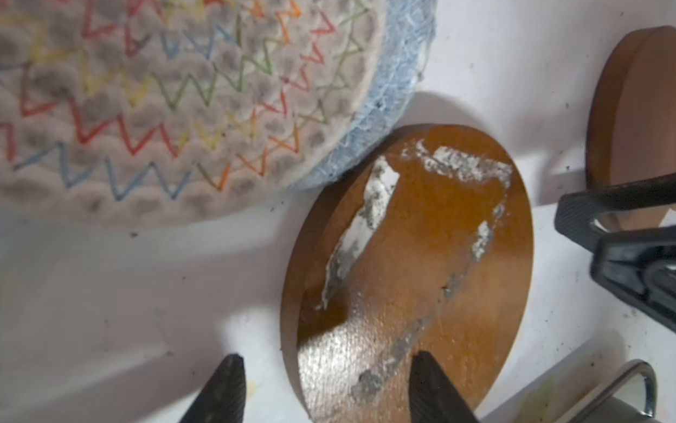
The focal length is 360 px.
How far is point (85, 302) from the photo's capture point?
0.08 m

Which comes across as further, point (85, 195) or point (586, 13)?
point (586, 13)

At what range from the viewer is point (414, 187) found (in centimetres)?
11.5

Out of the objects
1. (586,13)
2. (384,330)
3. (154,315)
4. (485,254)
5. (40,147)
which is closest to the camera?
(40,147)

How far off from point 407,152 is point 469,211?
0.119 ft

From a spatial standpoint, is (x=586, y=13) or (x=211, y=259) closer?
(x=211, y=259)

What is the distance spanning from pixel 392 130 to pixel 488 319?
0.08m

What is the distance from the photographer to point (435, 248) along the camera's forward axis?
12.5cm

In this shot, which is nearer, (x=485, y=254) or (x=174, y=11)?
(x=174, y=11)

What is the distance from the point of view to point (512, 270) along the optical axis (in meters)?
0.15

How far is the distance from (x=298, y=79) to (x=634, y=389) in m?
0.28

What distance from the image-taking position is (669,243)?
0.12 metres

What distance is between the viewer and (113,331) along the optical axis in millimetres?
87

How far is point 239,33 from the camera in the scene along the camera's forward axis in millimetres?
75

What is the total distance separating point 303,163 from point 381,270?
44 millimetres

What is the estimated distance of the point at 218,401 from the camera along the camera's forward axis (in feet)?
0.26

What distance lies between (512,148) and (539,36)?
0.05 m

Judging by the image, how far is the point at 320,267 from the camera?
0.336 feet

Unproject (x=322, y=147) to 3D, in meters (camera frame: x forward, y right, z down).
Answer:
(0.088, -0.004, -0.015)

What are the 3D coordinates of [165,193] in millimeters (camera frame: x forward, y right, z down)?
(74, -35, -4)

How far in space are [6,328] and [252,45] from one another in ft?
0.24

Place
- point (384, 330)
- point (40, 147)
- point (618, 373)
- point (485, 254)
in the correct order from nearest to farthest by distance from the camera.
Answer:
point (40, 147), point (384, 330), point (485, 254), point (618, 373)

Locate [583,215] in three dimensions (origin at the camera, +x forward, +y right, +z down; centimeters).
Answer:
(16.1, 10.5, 0.1)
